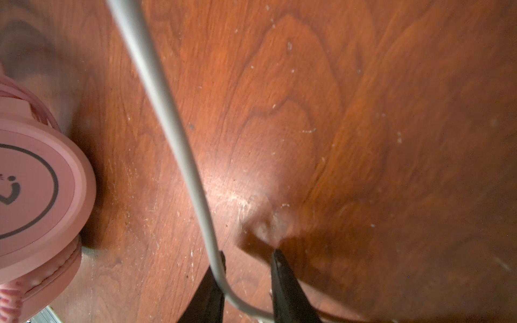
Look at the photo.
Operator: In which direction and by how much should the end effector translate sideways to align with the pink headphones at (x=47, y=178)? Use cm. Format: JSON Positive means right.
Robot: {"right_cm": -13}
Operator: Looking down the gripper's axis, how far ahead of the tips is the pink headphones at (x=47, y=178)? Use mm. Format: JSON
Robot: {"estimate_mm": 42}
